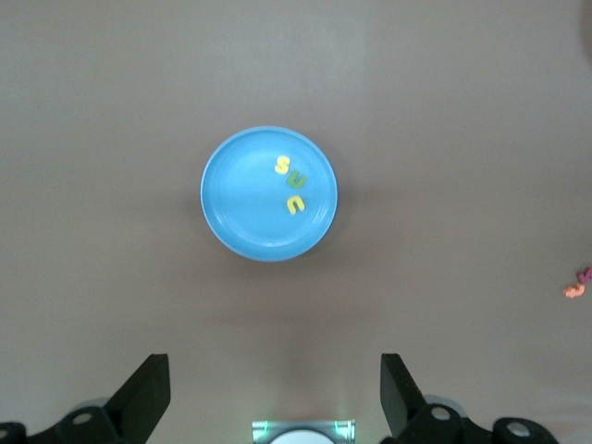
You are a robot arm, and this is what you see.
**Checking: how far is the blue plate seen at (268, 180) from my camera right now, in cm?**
Around 52.6 centimeters.

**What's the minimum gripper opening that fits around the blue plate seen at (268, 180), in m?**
Around 0.195 meters, I'd say.

